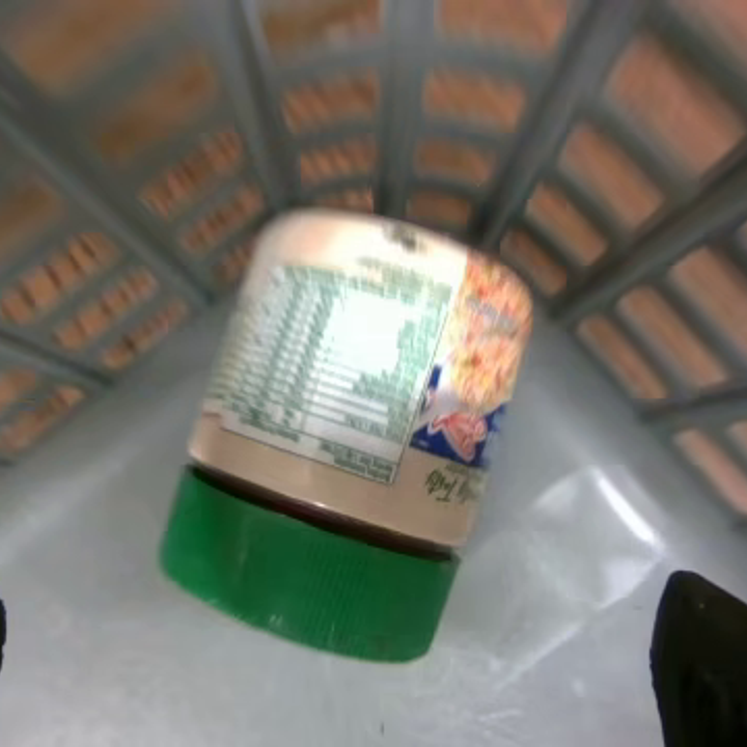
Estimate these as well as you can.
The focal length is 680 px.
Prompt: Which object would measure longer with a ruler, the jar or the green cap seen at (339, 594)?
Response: the jar

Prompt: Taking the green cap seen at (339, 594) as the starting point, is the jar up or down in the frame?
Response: up

